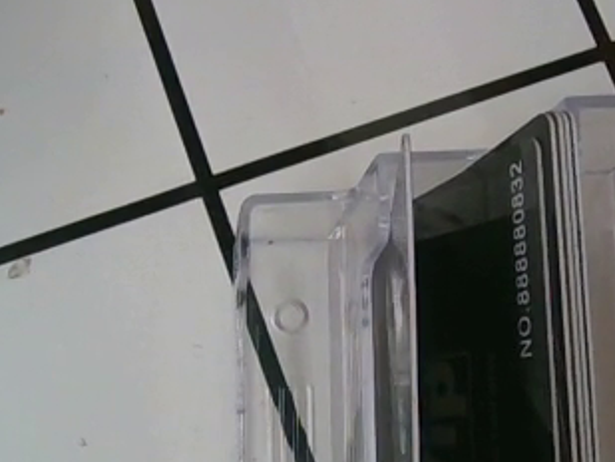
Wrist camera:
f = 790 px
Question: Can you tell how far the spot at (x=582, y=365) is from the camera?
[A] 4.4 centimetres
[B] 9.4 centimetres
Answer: B

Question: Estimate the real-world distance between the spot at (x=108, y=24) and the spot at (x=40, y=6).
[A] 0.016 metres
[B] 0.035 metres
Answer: A

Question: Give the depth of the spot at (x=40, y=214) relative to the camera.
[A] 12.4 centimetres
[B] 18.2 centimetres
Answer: B

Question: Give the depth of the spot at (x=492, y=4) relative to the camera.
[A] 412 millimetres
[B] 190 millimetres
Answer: B

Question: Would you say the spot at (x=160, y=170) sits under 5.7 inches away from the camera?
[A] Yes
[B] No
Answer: B

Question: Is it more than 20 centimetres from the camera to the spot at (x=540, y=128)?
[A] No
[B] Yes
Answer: A

